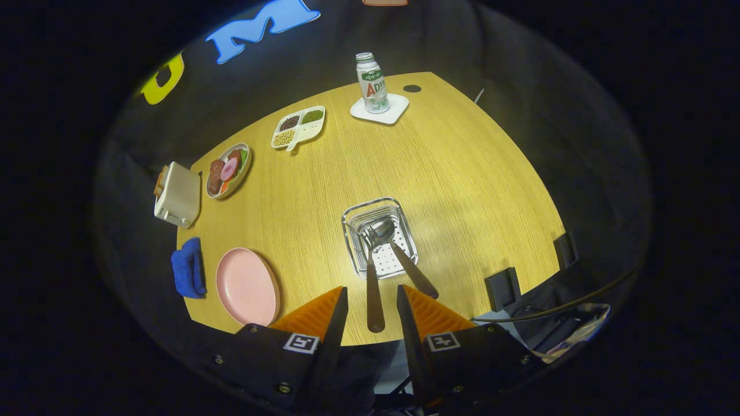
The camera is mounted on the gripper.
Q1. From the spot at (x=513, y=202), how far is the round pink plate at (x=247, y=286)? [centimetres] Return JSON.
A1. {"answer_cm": 58.5}

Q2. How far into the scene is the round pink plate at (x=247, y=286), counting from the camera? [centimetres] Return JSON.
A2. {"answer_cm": 30.4}

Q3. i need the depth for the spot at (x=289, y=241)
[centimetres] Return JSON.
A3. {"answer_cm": 33.4}

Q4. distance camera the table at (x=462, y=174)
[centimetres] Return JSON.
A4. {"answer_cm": 32.3}

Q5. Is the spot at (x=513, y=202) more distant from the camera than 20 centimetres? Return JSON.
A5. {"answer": true}

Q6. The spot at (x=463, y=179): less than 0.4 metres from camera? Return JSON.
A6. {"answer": true}

